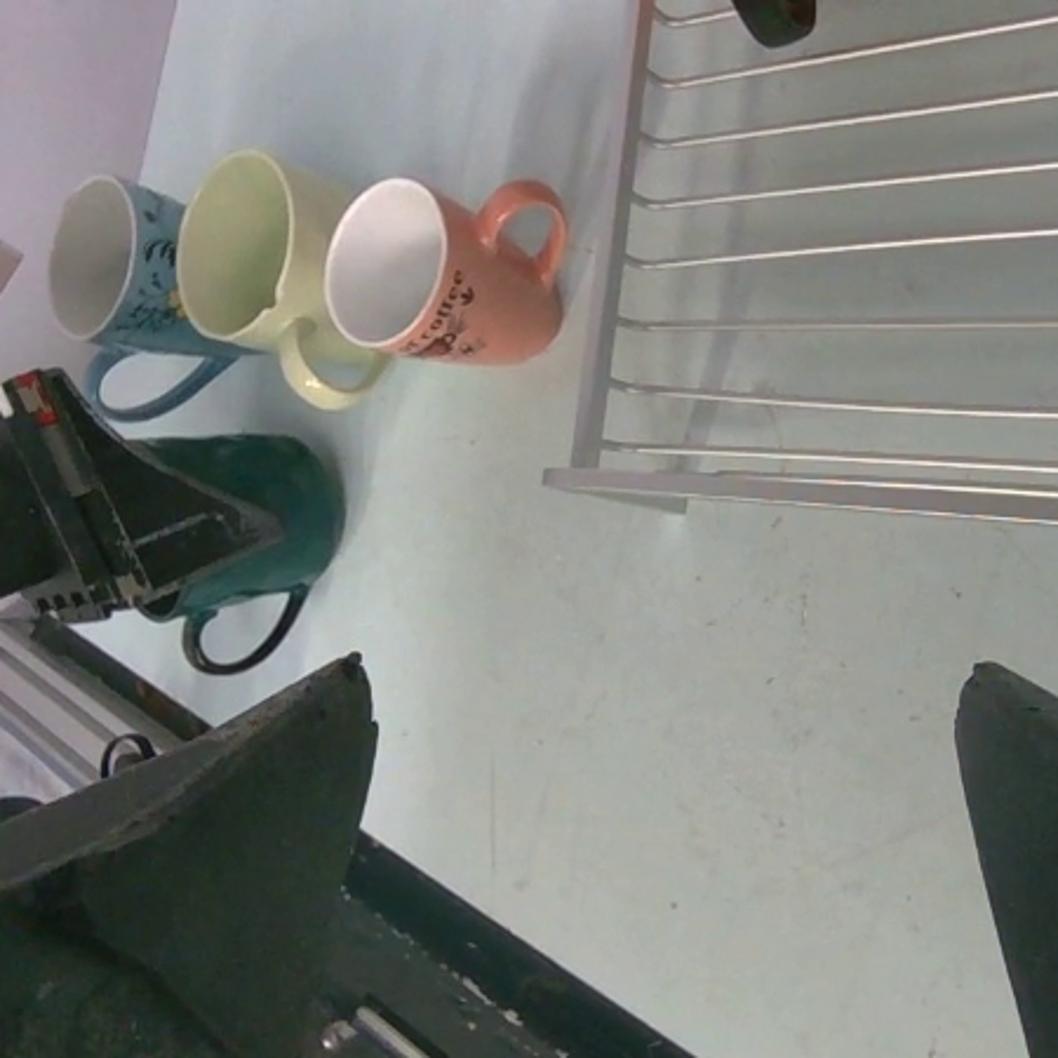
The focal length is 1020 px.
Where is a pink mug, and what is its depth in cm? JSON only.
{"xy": [440, 295], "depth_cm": 39.3}
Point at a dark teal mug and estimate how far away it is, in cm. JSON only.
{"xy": [259, 469], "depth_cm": 49.0}
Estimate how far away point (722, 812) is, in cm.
41.4
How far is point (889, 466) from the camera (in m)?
0.382
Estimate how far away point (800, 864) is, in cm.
39.5
